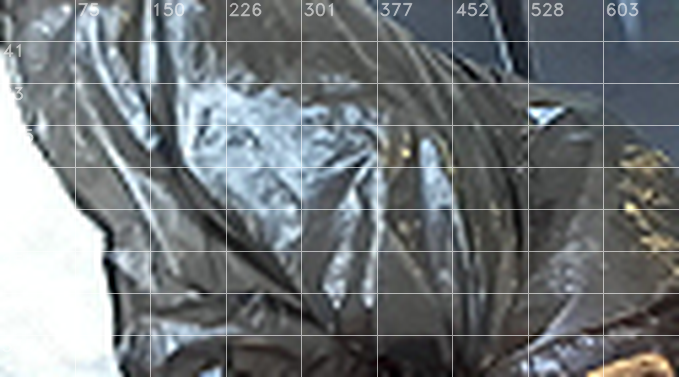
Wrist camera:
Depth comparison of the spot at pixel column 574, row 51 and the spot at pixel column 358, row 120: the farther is the spot at pixel column 574, row 51.
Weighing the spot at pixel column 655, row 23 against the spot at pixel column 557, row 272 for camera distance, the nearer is the spot at pixel column 557, row 272.
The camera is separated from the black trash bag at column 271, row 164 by 12.4 cm.
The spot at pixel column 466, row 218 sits 11.8 cm from the camera.
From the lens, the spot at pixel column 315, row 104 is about 12.3 cm away.
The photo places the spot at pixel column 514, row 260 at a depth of 12.2 cm.
